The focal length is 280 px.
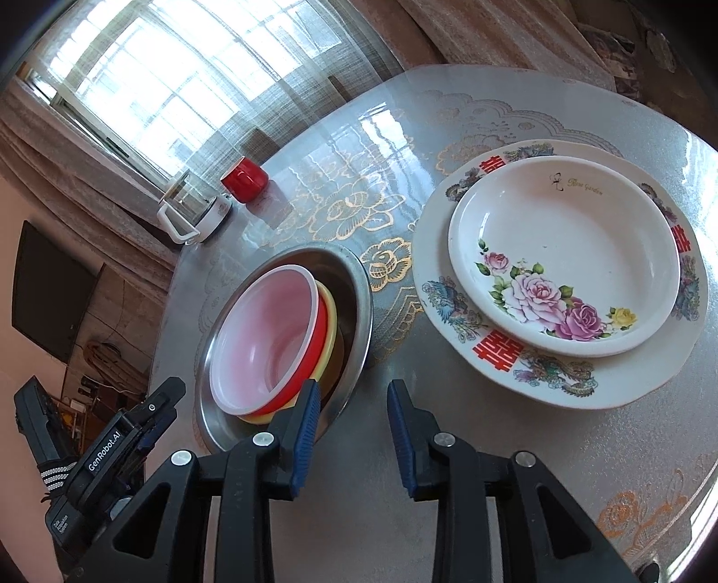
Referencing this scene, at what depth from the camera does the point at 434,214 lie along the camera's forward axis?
17.8 cm

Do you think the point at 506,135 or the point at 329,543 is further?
the point at 506,135

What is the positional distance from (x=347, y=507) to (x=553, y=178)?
0.898ft

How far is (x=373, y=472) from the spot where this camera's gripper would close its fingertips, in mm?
69

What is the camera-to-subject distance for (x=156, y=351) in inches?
18.65

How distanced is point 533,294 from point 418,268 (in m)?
0.071

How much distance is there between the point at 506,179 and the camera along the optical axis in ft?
0.529

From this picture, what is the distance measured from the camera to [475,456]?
6.7 cm

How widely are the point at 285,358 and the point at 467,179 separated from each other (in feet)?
0.655

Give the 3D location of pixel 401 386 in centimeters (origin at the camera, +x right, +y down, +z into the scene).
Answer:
(2.0, 3.1, 11.2)

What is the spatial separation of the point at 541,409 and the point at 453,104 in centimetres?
45.2

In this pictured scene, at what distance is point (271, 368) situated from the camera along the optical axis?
211mm

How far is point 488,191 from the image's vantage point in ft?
0.541

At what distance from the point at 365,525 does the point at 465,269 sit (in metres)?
0.166

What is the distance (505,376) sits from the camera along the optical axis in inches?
4.08

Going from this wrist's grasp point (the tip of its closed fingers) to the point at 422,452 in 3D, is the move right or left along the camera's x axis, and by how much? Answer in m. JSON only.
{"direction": "right", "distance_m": 0.020}

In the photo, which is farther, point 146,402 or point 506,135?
point 506,135

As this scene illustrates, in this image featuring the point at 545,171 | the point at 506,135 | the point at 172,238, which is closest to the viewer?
the point at 545,171

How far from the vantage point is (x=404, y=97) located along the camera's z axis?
17.75 inches

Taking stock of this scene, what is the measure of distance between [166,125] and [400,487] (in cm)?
129.3

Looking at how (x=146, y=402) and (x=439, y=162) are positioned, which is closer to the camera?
(x=146, y=402)

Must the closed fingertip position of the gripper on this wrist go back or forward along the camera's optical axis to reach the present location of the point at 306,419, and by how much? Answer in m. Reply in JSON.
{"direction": "back", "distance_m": 0.035}

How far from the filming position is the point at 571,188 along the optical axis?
139mm

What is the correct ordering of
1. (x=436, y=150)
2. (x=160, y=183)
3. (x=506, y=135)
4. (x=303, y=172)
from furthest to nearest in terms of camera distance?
1. (x=160, y=183)
2. (x=303, y=172)
3. (x=436, y=150)
4. (x=506, y=135)

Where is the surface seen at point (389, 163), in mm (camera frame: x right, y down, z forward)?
(47, -197, 322)

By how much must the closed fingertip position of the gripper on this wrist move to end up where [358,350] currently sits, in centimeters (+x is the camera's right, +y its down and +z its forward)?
(0.1, -1.8, 0.6)

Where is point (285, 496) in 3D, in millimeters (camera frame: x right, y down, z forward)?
(-20, 52, 65)
